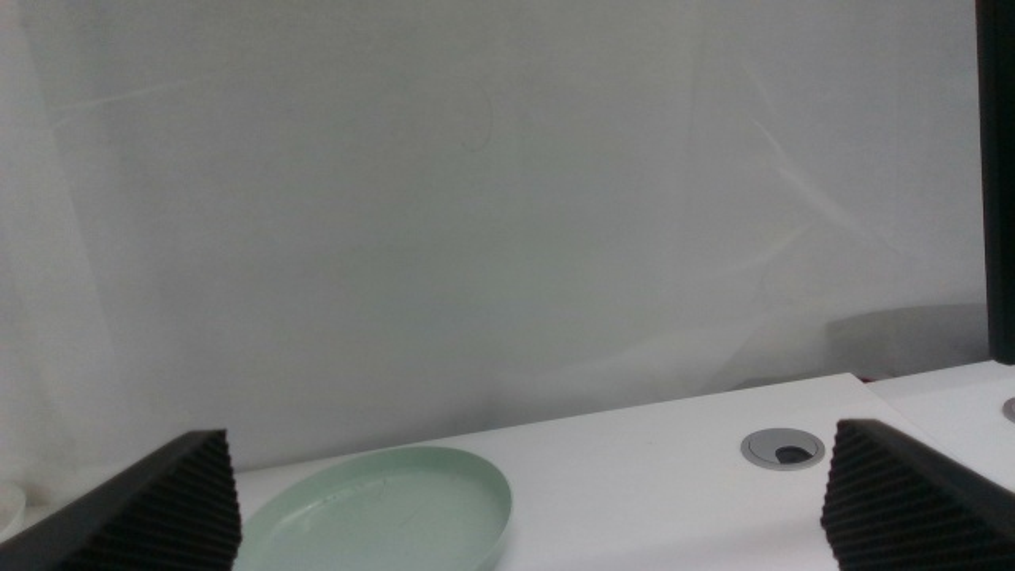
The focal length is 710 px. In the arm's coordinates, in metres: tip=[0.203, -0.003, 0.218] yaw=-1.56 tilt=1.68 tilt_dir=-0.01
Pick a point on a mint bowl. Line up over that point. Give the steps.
Mint bowl: pixel (381, 511)
Going straight down, the gripper lands: below the image
Error right in the image ≈ -0.122 m
Error up in the image ≈ 0.345 m
Image right, in the arm's axes = (cos(yaw), sin(yaw)) = (cos(-1.56), sin(-1.56)) = (0.011, -1.000)
Image up, in the arm's axes = (-sin(yaw), cos(yaw)) = (1.000, 0.011)
Move = error right × image right + error up × image up = -0.122 × (0.011, -1.000) + 0.345 × (1.000, 0.011) = (0.344, 0.126) m
Goal = tip + move = (0.203, -0.003) + (0.344, 0.126) = (0.547, 0.123) m
Length of the move = √(0.344² + 0.126²) = 0.366 m
Lined up before the move (within 0.02 m)? 0.366 ≥ 0.02, so no
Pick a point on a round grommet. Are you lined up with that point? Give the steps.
Round grommet: pixel (784, 448)
Going straight down, the gripper lands: below the image
Error right in the image ≈ 0.166 m
Error up in the image ≈ 0.366 m
Image right, in the arm's axes = (cos(yaw), sin(yaw)) = (cos(-1.56), sin(-1.56)) = (0.011, -1.000)
Image up, in the arm's axes = (-sin(yaw), cos(yaw)) = (1.000, 0.011)
Move = error right × image right + error up × image up = 0.166 × (0.011, -1.000) + 0.366 × (1.000, 0.011) = (0.368, -0.162) m
Goal = tip + move = (0.203, -0.003) + (0.368, -0.162) = (0.571, -0.165) m
Length of the move = √(0.368² + (-0.162)²) = 0.402 m
Lined up (within 0.02 m)? 0.402 ≥ 0.02, so no
